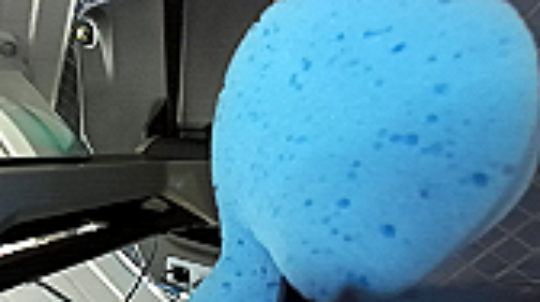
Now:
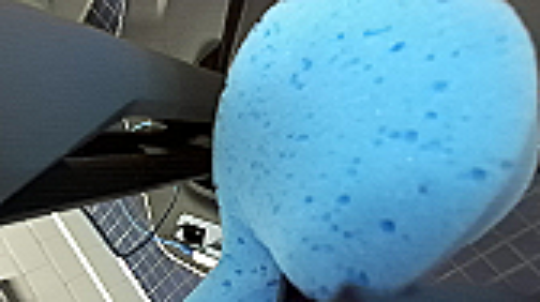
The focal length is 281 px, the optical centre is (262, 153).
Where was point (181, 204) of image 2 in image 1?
[165, 248]
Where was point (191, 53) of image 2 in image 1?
[141, 113]
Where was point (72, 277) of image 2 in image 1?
out of view
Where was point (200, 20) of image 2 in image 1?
[143, 82]
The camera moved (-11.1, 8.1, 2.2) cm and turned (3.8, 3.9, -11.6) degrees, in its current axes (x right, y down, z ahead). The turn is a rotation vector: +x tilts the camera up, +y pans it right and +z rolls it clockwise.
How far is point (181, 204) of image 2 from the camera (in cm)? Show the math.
Same point in image 1: (165, 248)
Lens distortion: small
With the camera's turn undone = (165, 248) rotated by (-3.8, -3.9, 11.6) degrees = (120, 247)
Shift in x = 120 − 181 = -61 px
Pixels from centre = 120 − 262 = -142 px
Depth = (focal length × move right − pixels from centre × move ahead) ÷ shift = (281 × (-11.1) − (-142) × 2.2) ÷ (-61) = (-3119.1 − (-312.4)) ÷ (-61) = -2806.7 ÷ (-61) = 46.0 cm
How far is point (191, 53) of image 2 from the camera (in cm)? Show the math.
Same point in image 1: (141, 113)
Lens distortion: small
With the camera's turn undone = (141, 113) rotated by (-3.8, -3.9, 11.6) degrees = (128, 105)
Shift in x = 128 − 191 = -63 px
Pixels from centre = 128 − 262 = -134 px
Depth = (focal length × move right − pixels from centre × move ahead) ÷ shift = (281 × (-11.1) − (-134) × 2.2) ÷ (-63) = (-3119.1 − (-294.8)) ÷ (-63) = -2824.3 ÷ (-63) = 44.8 cm
